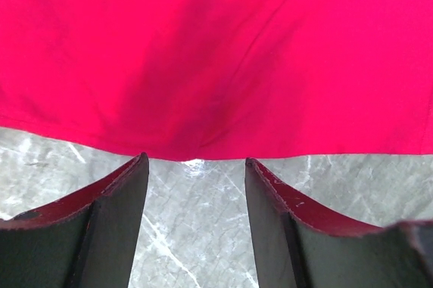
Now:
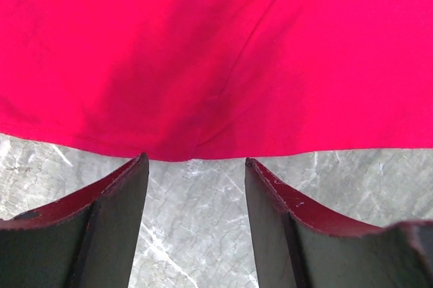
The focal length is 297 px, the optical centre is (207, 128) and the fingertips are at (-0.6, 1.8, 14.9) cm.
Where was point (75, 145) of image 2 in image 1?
[89, 143]
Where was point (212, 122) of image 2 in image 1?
[214, 125]
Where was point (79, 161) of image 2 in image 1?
[92, 158]
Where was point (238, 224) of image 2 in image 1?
[237, 222]
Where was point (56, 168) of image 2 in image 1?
[70, 164]
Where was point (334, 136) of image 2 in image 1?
[328, 140]
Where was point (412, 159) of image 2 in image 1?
[399, 165]
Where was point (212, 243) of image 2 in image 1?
[211, 240]
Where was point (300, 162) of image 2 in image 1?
[294, 165]
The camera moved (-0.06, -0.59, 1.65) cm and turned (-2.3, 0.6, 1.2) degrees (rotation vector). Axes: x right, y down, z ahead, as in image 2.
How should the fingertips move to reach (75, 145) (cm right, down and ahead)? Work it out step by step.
Match in image 1: (89, 143)
Lens distortion: small
Corrected for the turn = (89, 143) rotated by (2.3, -0.6, -1.2) degrees = (86, 134)
Parallax in x = 86 - 75 = 11 px
Pixels from centre = 86 - 207 = -121 px
Depth = (focal length * move right - pixels from centre * move ahead) / parallax = (297 * (-0.06) - (-121) * 1.65) / 11 = (-17.82 - (-199.65)) / 11 = 181.83 / 11 = 16.5 cm
Right of the camera = (x - centre x) * depth / focal length = (75 - 207) * 16.5 / 297 = -7.3 cm
Down from the camera = (y - centre y) * depth / focal length = (145 - 128) * 16.5 / 297 = 0.9 cm
Offset = (right, down, depth) - fingertips = (-7.3, 0.9, 16.5) - (-0.6, 1.8, 14.9) = (-6.7, -0.9, 1.6) cm
If I closed now, would that point be between the fingertips? no
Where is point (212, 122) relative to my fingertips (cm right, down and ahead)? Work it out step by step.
Match in image 1: (214, 125)
Lens distortion: small
Corrected for the turn = (214, 125) rotated by (2.3, -0.6, -1.2) degrees = (211, 113)
Parallax in y = 113 - 122 = -9 px, too small to triangulate
Depth ~ 17.1 cm
Right of the camera = (x - centre x) * depth / focal length = (212 - 207) * 17.1 / 297 = 0.3 cm
Down from the camera = (y - centre y) * depth / focal length = (122 - 128) * 17.1 / 297 = -0.3 cm
Offset = (right, down, depth) - fingertips = (0.3, -0.3, 17.1) - (-0.6, 1.8, 14.9) = (0.9, -2.1, 2.2) cm
If I closed now, would that point be between the fingertips? no
